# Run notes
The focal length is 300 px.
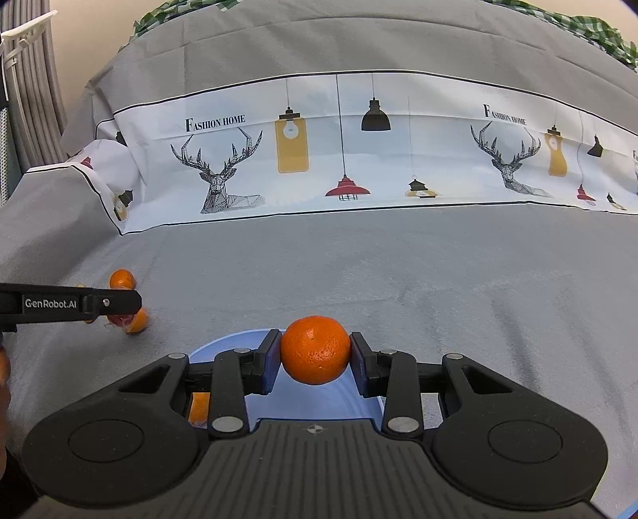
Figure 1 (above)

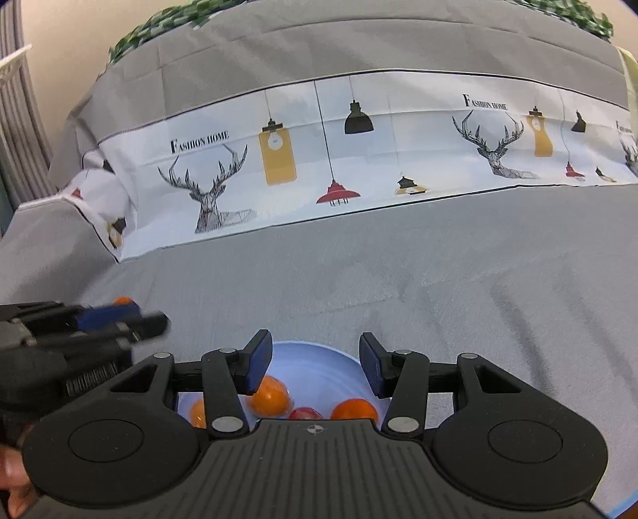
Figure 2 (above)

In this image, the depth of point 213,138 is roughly 55.1 centimetres.
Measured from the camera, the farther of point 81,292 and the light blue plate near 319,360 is point 81,292.
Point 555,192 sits 46.8 centimetres from the camera.
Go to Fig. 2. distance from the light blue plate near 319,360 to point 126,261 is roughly 45.5 centimetres
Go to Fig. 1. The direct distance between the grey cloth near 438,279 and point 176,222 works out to 46.4 centimetres.
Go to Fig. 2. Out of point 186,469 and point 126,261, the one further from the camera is point 126,261.
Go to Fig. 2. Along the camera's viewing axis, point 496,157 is 55.1 centimetres out.
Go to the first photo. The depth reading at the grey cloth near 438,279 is 35.0 centimetres.
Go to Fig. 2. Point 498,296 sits 30.4 centimetres from the camera.
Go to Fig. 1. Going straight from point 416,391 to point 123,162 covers 67.0 centimetres.
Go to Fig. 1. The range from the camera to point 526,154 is 51.6 centimetres.
